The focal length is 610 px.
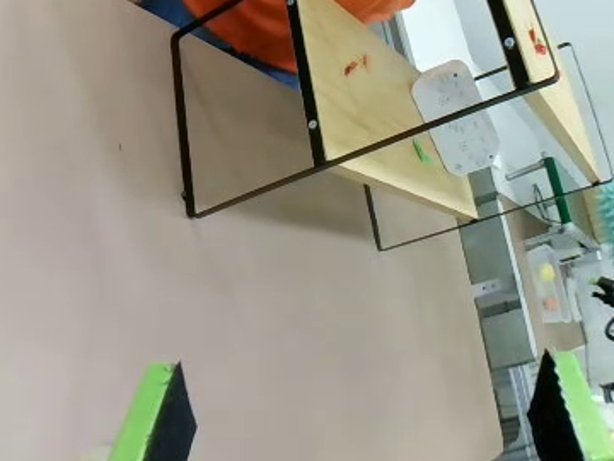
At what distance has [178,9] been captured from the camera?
2.296 feet

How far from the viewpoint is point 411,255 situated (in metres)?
1.001

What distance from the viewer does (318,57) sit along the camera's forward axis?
528mm

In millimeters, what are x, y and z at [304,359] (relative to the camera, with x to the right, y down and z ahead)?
(-4, 139, 653)

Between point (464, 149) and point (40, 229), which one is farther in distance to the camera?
point (464, 149)

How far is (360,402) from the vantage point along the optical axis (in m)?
0.723

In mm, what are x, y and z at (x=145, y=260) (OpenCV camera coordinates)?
(-136, 25, 505)

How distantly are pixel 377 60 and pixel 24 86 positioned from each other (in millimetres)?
374

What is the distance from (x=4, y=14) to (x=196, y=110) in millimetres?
233

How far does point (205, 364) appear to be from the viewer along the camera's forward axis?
524 millimetres

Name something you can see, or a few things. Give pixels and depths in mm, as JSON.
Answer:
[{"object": "shelf", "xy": [374, 82], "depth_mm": 622}]

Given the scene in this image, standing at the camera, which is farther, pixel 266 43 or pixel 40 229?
pixel 266 43

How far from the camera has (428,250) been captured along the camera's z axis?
1070mm

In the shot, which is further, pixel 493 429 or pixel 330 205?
pixel 493 429

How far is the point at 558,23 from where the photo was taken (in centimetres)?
237.3

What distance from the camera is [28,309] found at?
0.394 metres

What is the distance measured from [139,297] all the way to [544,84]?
352 millimetres

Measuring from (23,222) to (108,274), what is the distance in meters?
0.083
